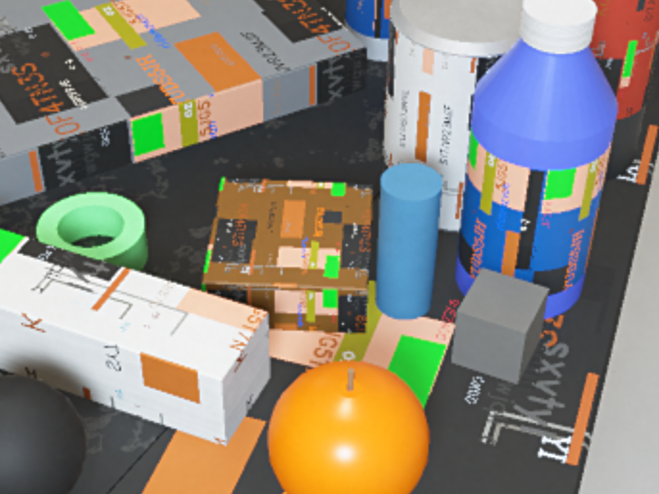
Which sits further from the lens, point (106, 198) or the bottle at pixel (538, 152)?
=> point (106, 198)
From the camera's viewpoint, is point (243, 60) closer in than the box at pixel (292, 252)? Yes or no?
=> no
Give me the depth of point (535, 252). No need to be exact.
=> approximately 58 centimeters
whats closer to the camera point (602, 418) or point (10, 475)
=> point (10, 475)
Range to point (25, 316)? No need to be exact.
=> approximately 54 centimeters
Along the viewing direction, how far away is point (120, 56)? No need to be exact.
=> approximately 72 centimeters
